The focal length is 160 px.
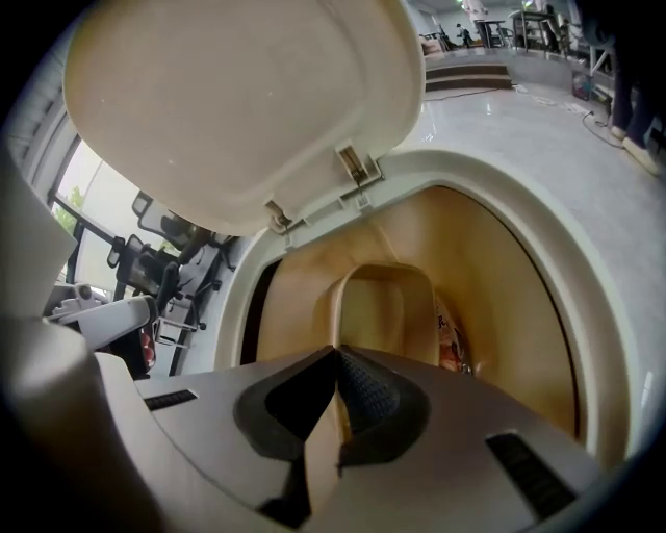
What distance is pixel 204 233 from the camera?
939 millimetres

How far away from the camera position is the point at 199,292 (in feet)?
4.21

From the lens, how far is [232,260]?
4.170 ft

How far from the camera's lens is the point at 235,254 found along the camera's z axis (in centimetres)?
129.9

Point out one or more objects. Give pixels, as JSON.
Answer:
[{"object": "raised lid", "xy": [239, 103]}, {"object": "tan container", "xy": [385, 308]}, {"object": "bin", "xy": [587, 312]}]

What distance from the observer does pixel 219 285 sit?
1267 millimetres

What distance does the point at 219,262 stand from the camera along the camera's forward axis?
1.29 m
